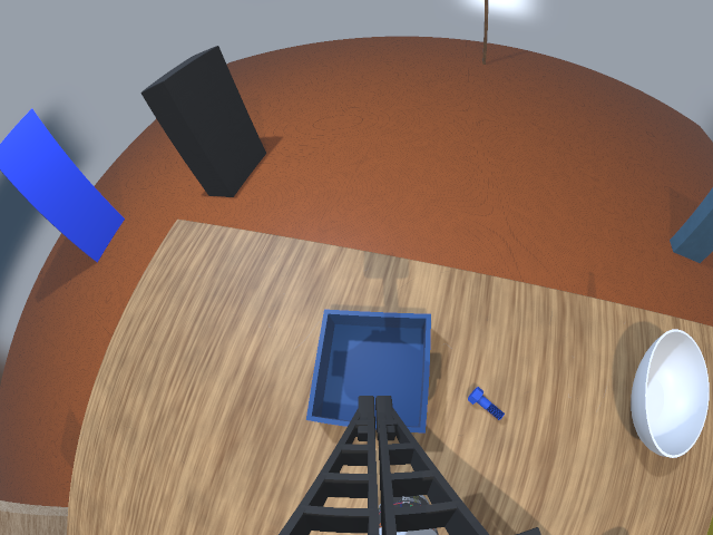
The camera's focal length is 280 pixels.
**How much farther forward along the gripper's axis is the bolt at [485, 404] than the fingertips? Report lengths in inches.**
3.0

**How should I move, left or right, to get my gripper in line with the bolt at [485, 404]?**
right

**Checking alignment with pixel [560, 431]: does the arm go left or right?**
right

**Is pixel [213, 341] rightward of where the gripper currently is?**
no

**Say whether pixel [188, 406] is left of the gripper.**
yes

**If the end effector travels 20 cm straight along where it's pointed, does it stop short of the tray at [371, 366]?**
no

